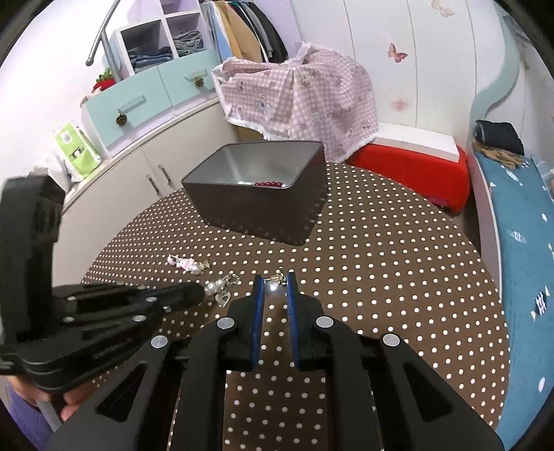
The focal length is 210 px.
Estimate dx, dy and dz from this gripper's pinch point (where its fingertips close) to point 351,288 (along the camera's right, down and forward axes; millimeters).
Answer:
(63, 11, 35)

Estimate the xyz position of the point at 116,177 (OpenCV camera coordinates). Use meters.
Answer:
(-0.609, -0.209, 0.651)

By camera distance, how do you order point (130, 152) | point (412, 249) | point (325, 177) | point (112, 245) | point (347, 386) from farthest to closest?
point (130, 152)
point (112, 245)
point (325, 177)
point (412, 249)
point (347, 386)

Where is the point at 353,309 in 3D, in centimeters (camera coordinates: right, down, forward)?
(6.3, 6.1, 15.1)

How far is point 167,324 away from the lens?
0.586 feet

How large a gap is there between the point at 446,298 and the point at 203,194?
0.846 feet

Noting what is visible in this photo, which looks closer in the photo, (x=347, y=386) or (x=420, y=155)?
(x=347, y=386)

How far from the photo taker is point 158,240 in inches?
10.99

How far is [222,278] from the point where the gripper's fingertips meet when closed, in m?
0.092

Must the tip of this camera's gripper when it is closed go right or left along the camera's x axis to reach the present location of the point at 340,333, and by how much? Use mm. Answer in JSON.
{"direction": "right", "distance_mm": 24}

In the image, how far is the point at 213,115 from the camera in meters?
0.907

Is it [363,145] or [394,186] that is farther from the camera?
[363,145]

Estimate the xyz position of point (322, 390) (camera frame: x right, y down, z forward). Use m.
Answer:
(0.034, 0.108, 0.114)

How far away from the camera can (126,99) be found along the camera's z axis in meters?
0.624

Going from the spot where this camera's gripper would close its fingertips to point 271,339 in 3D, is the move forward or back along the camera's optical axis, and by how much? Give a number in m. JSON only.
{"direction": "forward", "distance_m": 0.022}

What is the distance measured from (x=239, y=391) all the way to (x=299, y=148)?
0.804 feet

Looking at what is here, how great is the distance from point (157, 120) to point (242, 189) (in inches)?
36.34

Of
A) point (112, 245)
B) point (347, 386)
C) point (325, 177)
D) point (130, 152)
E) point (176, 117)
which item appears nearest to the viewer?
point (347, 386)

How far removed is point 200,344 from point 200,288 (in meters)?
0.106

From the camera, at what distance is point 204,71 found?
33.38 inches

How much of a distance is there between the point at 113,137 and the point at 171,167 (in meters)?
0.315

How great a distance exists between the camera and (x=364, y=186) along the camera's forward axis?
0.252 metres

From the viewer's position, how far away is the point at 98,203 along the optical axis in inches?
24.19

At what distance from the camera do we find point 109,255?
0.952 feet

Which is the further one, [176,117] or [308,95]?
[176,117]

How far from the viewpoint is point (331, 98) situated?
78.4 cm

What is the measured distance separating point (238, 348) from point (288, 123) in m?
0.836
